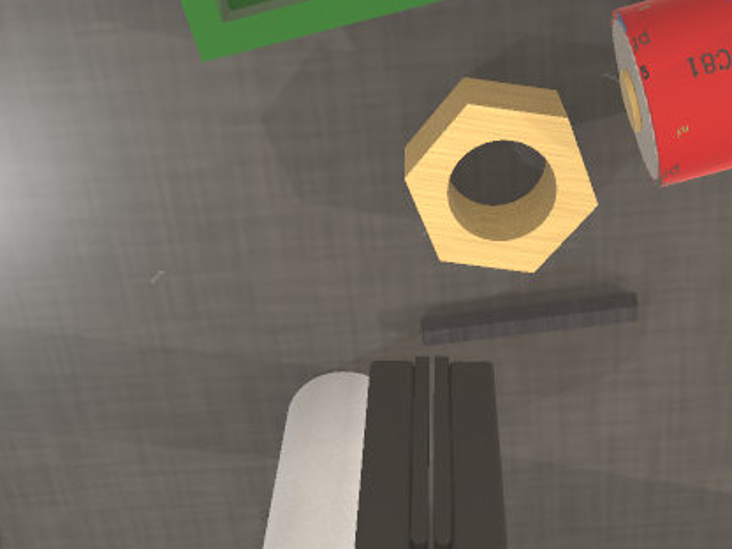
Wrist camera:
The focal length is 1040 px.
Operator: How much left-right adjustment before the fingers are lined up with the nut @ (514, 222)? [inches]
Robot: 0.6 inches right
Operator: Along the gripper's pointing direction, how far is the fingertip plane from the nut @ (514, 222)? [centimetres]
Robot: approximately 6.2 centimetres
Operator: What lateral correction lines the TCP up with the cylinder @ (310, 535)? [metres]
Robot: 0.021 metres left
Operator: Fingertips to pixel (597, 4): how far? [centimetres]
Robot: approximately 8.8 centimetres
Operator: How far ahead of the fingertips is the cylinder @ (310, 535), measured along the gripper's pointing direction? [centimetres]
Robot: approximately 1.3 centimetres
